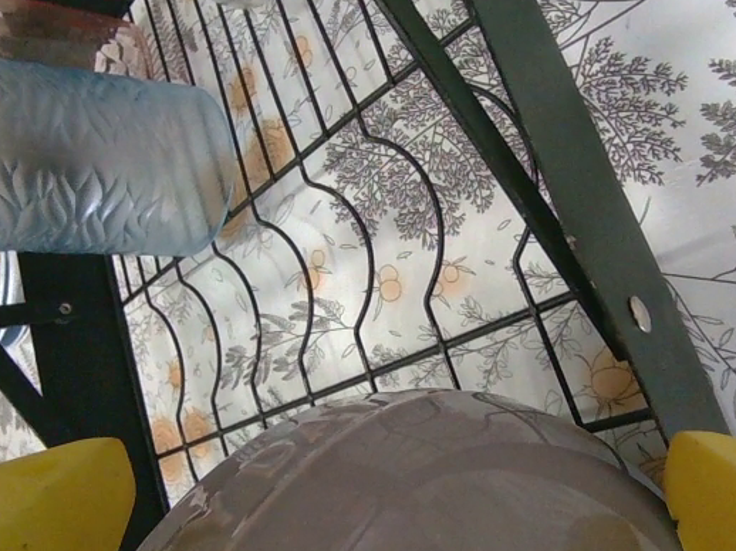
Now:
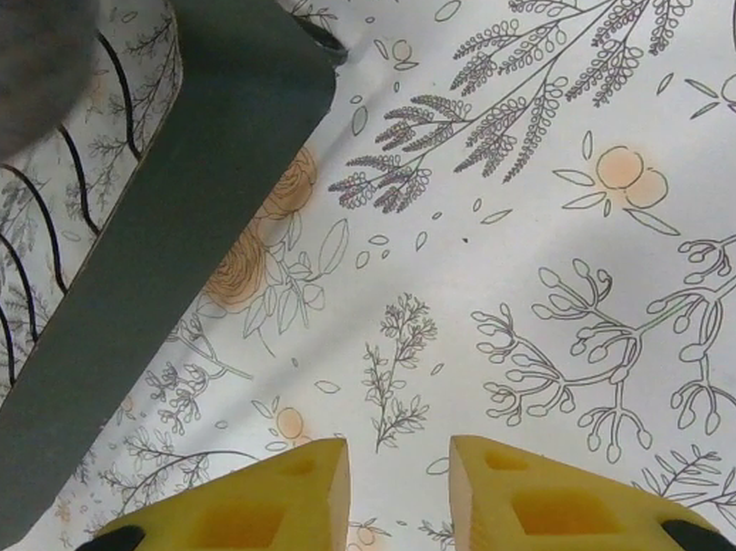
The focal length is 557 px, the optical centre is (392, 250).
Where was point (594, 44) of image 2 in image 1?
out of view
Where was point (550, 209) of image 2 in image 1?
out of view
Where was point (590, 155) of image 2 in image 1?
out of view
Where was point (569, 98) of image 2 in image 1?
out of view
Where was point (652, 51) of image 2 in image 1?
out of view
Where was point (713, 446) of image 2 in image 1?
out of view
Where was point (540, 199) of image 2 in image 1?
out of view
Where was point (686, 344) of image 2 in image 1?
out of view
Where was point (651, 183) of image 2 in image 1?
out of view
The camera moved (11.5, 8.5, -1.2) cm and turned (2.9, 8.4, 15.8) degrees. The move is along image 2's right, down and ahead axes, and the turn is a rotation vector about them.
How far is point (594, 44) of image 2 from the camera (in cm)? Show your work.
Match in image 1: out of view, so can't triangulate
Estimated depth: about 13.2 cm
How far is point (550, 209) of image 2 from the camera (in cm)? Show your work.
Match in image 1: out of view, so can't triangulate
Estimated depth: about 14.3 cm
